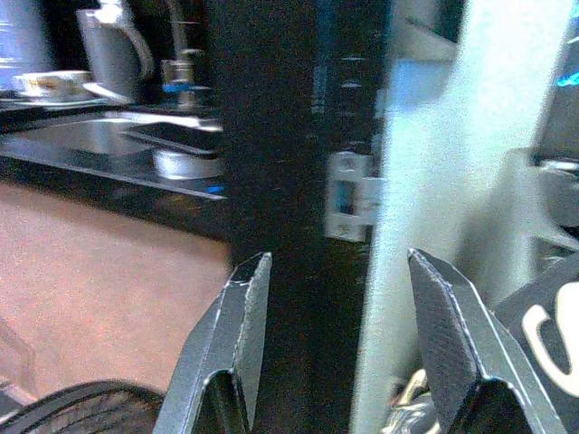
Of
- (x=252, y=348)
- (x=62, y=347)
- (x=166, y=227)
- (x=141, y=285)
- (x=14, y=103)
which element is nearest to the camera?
(x=252, y=348)

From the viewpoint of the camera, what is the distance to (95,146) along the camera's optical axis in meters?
0.953

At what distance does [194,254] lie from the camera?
0.472 m

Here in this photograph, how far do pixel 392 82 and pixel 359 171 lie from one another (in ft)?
0.217

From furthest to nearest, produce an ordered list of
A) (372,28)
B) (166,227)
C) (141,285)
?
(141,285) → (166,227) → (372,28)

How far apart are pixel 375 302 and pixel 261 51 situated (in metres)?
0.254

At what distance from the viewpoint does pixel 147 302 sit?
1.835ft

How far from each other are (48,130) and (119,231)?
518 mm

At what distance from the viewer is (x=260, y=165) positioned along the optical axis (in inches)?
12.11

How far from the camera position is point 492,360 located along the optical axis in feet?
0.221

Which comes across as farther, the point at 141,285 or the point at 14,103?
the point at 14,103

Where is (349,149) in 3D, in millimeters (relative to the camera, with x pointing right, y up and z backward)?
(40, 51, -278)

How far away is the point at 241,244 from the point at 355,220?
0.369 ft

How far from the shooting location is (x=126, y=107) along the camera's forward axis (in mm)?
1021

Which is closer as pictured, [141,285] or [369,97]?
[369,97]

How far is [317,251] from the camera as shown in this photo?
32.2 centimetres

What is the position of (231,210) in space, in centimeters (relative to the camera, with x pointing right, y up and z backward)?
(-5.9, 0.7, -33.9)

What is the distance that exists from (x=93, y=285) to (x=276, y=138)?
482mm

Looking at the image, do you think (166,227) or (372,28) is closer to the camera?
(372,28)

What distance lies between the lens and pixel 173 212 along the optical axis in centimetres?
45.1

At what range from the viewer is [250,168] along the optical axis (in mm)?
313

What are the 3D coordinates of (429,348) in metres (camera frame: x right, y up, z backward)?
(0.032, -0.031, -0.089)

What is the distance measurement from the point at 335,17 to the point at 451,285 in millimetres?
218
